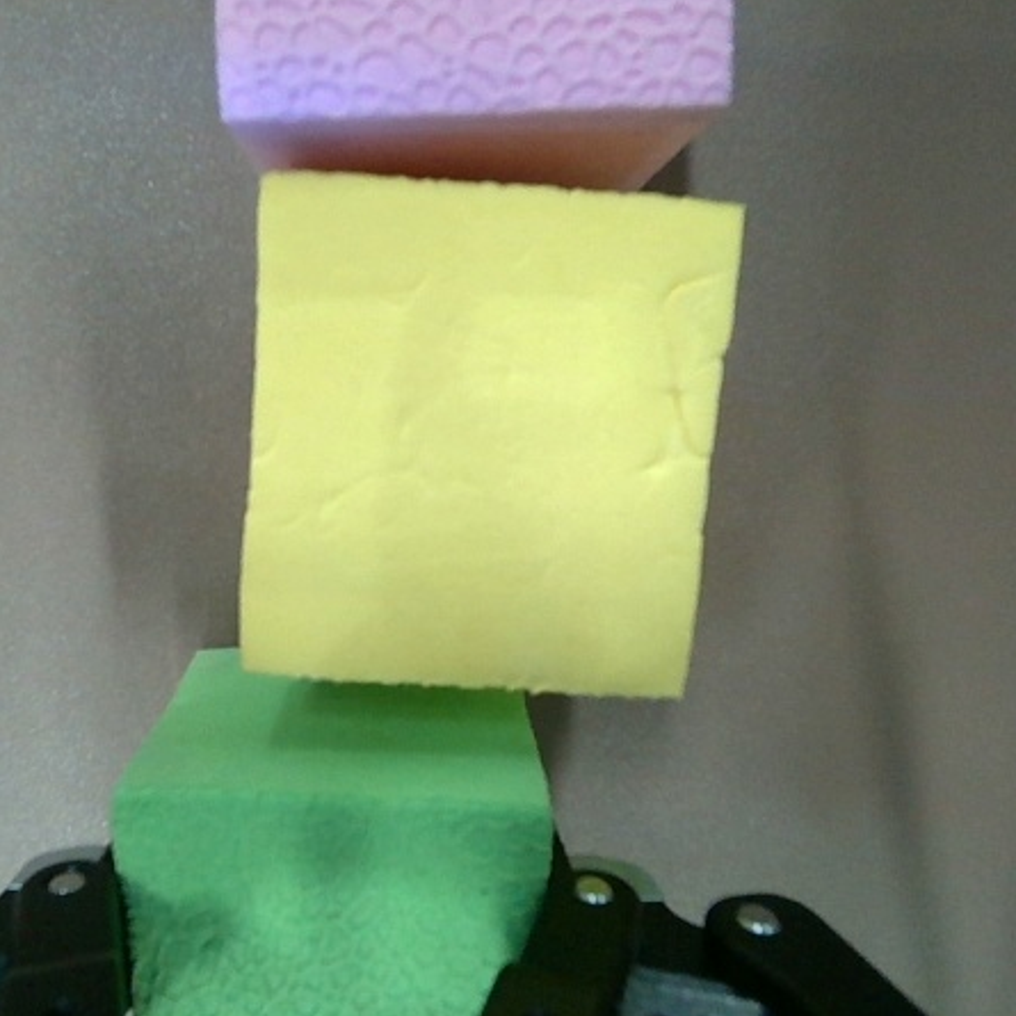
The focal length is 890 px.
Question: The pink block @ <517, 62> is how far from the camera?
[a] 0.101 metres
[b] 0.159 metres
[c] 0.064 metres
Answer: a

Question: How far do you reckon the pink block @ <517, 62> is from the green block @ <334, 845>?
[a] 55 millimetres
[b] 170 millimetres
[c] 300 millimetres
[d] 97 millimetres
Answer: d

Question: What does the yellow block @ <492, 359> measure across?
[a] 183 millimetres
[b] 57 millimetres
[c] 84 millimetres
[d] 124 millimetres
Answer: b

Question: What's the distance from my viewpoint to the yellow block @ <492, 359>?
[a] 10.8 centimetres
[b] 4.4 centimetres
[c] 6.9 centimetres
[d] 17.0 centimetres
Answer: a

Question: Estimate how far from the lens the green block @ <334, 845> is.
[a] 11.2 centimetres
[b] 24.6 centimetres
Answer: a

